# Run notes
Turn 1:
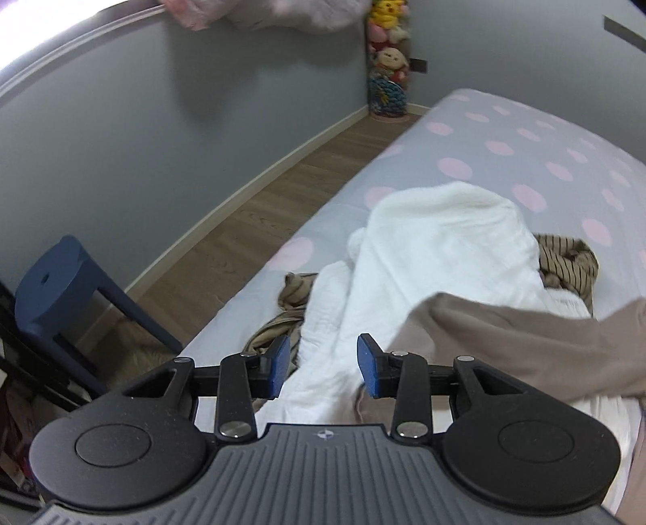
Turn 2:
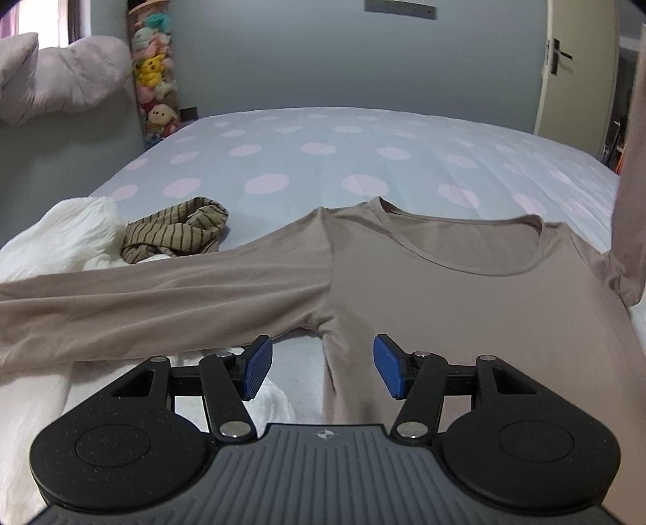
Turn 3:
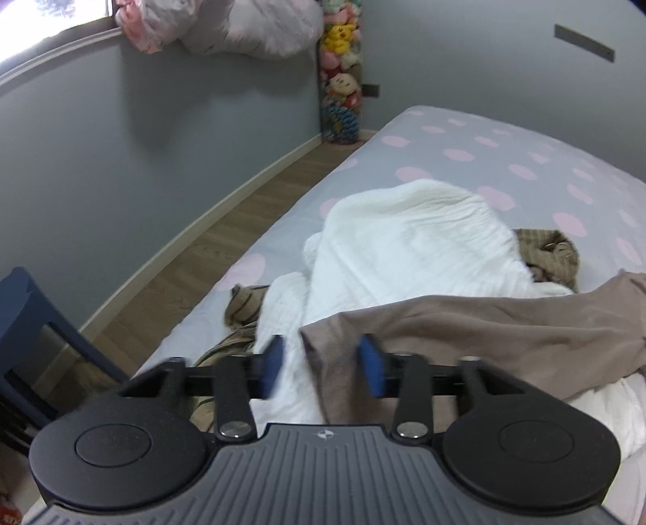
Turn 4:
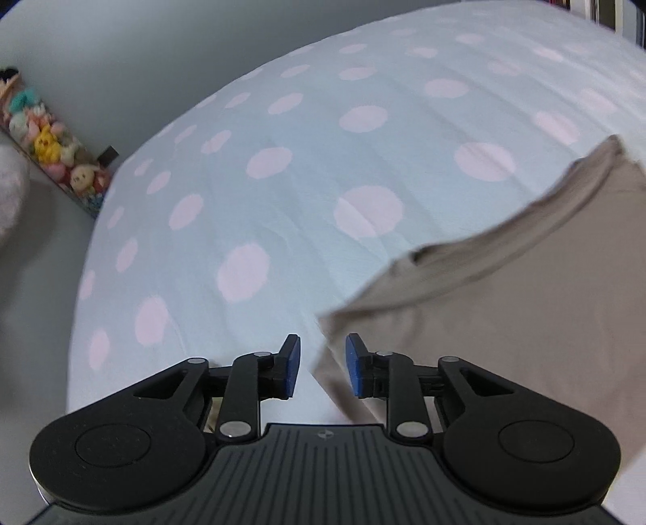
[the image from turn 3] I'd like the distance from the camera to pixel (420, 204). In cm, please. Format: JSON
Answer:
{"value_cm": 29.4}
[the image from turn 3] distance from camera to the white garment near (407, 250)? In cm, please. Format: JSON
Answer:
{"value_cm": 23.0}
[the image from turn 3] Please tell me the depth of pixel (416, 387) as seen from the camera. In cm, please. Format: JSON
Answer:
{"value_cm": 8.0}
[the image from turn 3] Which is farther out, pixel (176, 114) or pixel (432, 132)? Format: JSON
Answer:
{"value": "pixel (176, 114)"}
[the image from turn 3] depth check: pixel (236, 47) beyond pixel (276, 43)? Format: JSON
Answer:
{"value": false}
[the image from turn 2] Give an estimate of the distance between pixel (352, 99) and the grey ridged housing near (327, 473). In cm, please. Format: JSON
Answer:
{"value_cm": 168.6}
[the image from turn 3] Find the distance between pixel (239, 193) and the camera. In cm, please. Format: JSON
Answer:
{"value_cm": 130.9}
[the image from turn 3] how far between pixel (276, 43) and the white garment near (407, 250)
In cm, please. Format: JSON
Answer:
{"value_cm": 123.2}
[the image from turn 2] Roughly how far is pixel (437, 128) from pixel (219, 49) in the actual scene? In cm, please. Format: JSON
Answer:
{"value_cm": 132.5}
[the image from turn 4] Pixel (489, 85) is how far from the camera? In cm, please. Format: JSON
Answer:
{"value_cm": 33.1}
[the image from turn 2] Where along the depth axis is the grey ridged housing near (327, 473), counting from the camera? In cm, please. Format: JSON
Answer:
{"value_cm": 4.9}
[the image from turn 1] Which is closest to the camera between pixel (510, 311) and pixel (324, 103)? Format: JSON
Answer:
{"value": "pixel (510, 311)"}
